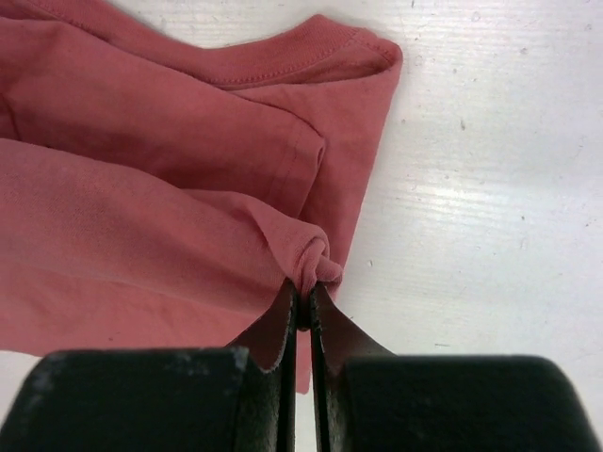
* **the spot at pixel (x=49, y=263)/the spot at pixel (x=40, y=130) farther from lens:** The spot at pixel (x=40, y=130)
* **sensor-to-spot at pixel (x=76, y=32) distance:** 6.9 inches
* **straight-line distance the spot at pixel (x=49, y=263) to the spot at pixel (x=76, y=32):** 4.3 inches
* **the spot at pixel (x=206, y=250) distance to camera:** 5.9 inches
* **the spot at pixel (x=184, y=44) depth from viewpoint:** 7.0 inches
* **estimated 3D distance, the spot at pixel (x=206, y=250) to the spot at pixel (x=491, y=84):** 6.0 inches
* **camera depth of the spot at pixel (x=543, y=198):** 7.8 inches
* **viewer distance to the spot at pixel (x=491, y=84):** 6.9 inches
